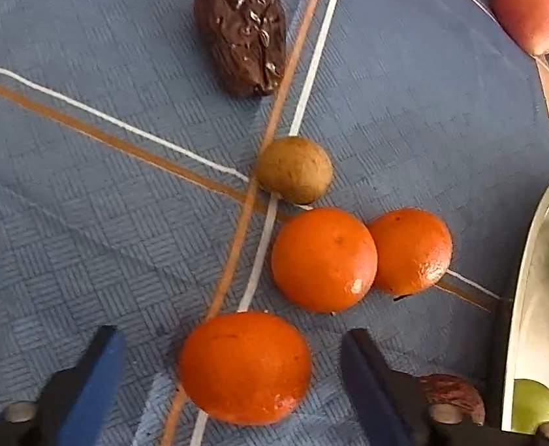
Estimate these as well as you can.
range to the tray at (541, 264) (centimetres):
22
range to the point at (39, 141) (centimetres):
12
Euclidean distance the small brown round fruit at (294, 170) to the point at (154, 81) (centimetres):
6
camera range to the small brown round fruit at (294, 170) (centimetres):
13
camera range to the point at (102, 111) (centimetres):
13
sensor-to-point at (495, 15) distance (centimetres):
26
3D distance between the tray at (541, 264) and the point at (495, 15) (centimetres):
20
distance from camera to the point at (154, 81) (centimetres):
14
